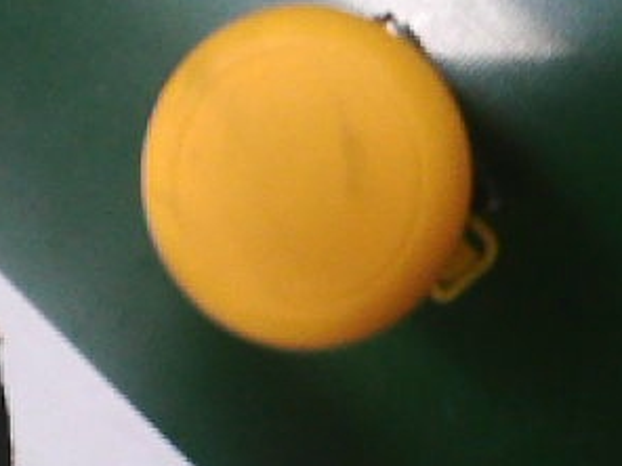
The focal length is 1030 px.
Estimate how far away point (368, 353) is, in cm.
18.8
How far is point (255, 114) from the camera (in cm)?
12.8
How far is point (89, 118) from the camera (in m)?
0.198
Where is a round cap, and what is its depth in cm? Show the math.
Position in the image: (303, 175)
Endpoints: (260, 10), (353, 342)
Span in the image = sqrt((353 - 260)**2 + (342 - 10)**2) = 345 px
Actual span ~ 4.4 cm
Depth = focal length * actual span / span in the image = 1030 * 4.4 / 345 = 13.1 cm
